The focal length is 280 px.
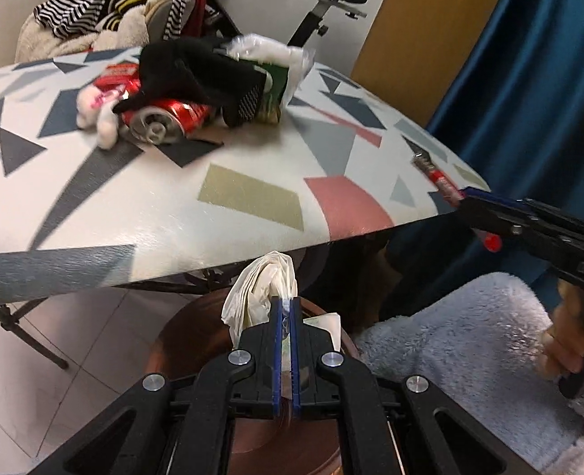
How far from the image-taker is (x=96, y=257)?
0.479 ft

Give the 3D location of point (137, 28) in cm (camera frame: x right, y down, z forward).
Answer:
(-39.9, -54.6, 48.1)

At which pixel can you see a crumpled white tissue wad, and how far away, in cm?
(261,289), 12.7 cm

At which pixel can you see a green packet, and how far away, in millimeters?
(274, 91), 255 millimeters

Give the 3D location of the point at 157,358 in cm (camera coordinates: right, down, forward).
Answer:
(-14.2, 13.0, 25.0)

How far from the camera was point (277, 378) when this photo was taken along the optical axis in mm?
73

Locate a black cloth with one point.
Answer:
[196,73]

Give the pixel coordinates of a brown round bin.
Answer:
(196,338)

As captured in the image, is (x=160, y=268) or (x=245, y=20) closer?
(x=160, y=268)

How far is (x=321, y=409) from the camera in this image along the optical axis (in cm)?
6.5

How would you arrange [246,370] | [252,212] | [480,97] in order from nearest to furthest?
[246,370]
[252,212]
[480,97]

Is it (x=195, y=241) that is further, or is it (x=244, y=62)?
(x=244, y=62)

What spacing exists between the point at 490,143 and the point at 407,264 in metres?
0.488

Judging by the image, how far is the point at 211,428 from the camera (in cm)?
5.1

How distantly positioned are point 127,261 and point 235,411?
0.133m

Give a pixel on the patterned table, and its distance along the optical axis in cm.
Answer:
[241, 199], 21.9 cm

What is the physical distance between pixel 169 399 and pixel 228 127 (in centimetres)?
28.1

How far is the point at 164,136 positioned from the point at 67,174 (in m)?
0.097

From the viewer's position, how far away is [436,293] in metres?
0.574

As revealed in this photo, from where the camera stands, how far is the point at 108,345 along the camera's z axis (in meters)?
0.503

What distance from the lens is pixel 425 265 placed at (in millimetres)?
631

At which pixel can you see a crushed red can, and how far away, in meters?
(164, 118), 0.198 meters

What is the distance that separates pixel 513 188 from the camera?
1.325 ft
